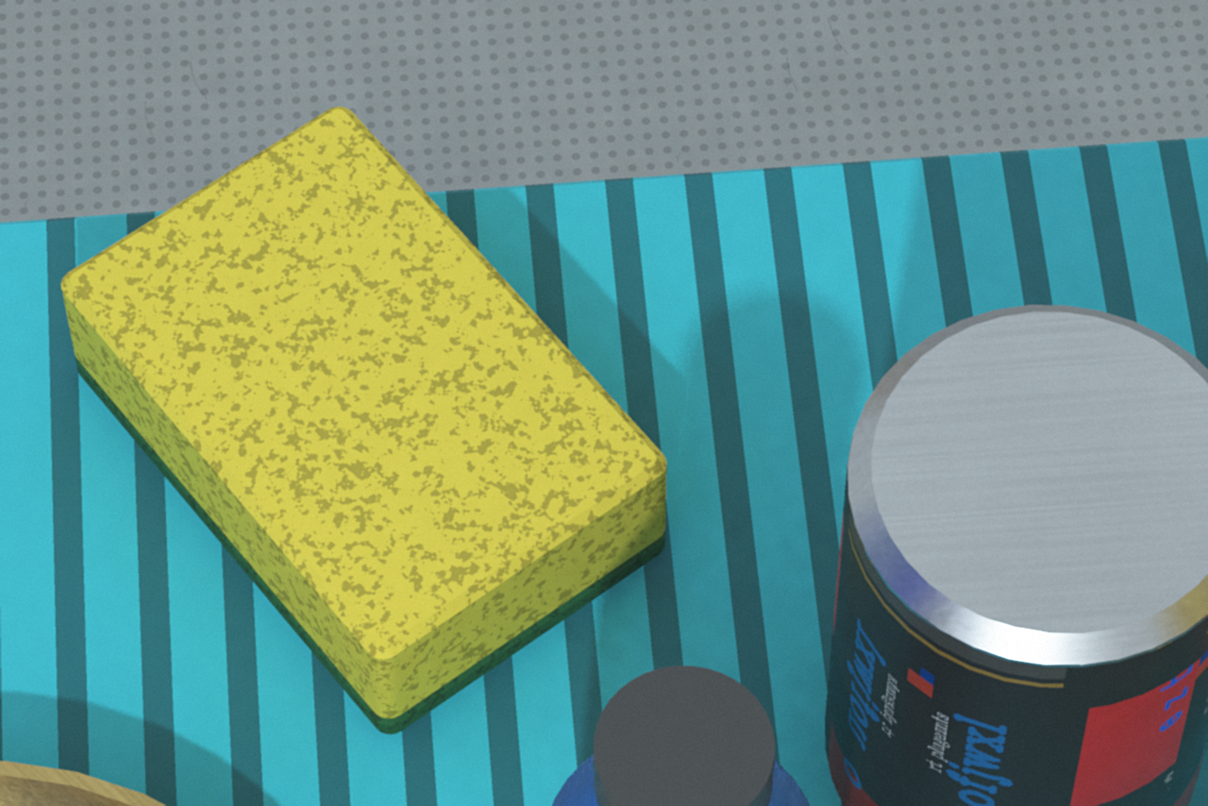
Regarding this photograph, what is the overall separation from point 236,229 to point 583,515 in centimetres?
9.7

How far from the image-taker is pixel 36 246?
948mm

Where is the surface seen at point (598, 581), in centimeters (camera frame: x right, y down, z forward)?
(-0.1, 3.6, 89.9)

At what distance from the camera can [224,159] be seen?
6.618 ft

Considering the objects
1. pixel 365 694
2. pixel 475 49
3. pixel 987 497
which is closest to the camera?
pixel 987 497

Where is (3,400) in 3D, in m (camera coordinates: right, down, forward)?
(-0.125, 0.000, 0.928)

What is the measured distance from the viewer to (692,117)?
202.8 centimetres

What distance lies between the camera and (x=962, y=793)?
826 millimetres

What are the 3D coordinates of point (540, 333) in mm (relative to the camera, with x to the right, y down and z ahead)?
(-13, -14, 895)

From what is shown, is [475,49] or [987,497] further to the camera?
[475,49]

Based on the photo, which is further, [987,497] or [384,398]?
[384,398]

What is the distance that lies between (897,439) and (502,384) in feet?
0.39

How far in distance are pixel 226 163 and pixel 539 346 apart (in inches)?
44.81

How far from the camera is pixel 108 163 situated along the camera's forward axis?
2.02 metres

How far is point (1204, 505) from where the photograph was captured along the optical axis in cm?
78.8

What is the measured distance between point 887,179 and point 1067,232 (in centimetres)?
4.0

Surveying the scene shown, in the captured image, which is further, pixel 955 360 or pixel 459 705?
pixel 459 705

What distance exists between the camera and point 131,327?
0.90 metres

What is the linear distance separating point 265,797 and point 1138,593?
0.20m

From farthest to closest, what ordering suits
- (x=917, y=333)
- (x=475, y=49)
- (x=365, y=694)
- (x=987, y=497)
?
(x=475, y=49), (x=917, y=333), (x=365, y=694), (x=987, y=497)

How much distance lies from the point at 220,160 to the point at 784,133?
25.5cm

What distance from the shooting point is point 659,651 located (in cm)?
89.7

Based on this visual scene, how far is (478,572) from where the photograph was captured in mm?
867
